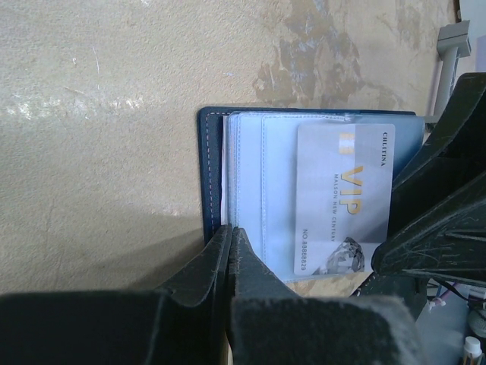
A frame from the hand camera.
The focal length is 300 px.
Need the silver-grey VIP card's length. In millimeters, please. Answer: 84 millimeters
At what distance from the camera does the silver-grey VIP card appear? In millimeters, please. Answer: 159 millimeters
